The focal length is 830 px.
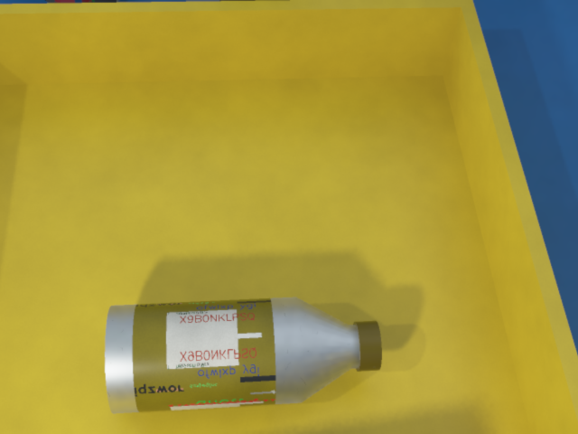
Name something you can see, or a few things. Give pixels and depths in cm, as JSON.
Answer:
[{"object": "bottle", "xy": [228, 353], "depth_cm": 46.9}]

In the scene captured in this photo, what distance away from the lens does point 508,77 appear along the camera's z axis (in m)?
0.691

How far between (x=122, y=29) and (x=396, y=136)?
8.74 inches

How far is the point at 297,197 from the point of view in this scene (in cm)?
60.7

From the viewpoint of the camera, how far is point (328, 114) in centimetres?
65.5

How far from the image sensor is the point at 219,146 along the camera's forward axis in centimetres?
63.2

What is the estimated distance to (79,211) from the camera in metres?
0.592

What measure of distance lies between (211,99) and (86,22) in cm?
11.1

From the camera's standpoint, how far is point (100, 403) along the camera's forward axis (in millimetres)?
512

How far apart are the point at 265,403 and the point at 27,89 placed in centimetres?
32.8

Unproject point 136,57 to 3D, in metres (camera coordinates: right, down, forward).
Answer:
(-0.117, -0.123, 0.644)

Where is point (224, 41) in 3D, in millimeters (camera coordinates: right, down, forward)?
(-49, -134, 636)

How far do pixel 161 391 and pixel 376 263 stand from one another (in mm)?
183

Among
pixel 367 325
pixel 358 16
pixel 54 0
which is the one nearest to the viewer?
pixel 367 325

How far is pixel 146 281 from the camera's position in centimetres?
56.2

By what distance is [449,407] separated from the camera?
20.45 inches

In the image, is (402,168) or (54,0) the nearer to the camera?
(402,168)

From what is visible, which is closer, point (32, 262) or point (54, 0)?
point (32, 262)
